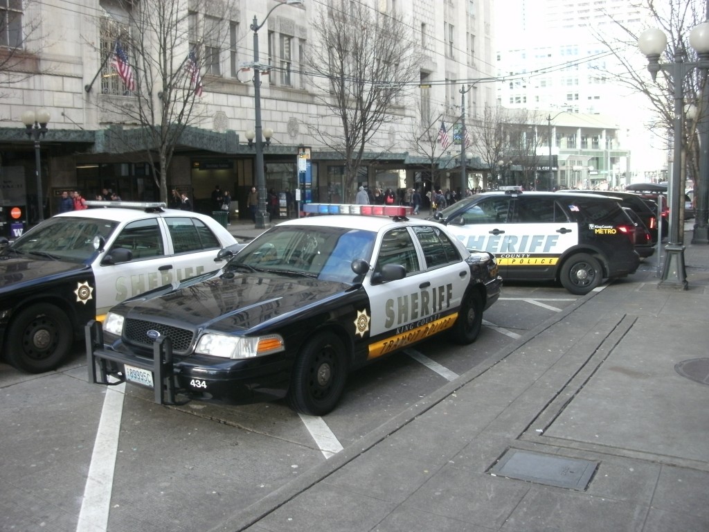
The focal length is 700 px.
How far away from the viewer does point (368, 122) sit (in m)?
28.2

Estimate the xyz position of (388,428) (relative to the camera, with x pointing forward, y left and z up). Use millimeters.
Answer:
(5230, -251, -1213)

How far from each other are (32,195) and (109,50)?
6276 mm

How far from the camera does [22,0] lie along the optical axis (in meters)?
21.6

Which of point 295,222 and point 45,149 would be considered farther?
point 45,149

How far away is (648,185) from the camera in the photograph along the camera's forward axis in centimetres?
3061

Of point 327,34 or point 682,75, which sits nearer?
point 682,75

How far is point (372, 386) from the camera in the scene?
6.83 m

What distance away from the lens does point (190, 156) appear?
30.9 meters

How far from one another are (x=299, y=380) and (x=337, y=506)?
1.55 metres

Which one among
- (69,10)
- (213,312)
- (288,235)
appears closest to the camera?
(213,312)

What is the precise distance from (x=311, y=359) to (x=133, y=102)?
854 inches

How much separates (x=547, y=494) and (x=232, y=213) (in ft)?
103

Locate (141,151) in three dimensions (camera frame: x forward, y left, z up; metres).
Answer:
(24.36, 7.41, 3.99)

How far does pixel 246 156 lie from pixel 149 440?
2927 cm

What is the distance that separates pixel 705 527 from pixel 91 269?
601cm

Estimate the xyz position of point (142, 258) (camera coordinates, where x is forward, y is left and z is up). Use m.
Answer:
(8.01, 2.42, 0.08)

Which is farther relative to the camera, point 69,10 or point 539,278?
point 69,10

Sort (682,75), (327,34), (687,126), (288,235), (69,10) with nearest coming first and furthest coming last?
(288,235) < (682,75) < (687,126) < (69,10) < (327,34)

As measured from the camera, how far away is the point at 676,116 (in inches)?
453

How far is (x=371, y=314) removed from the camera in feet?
20.7

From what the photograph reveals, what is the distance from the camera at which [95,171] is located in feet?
89.9

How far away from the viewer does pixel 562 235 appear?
12102mm
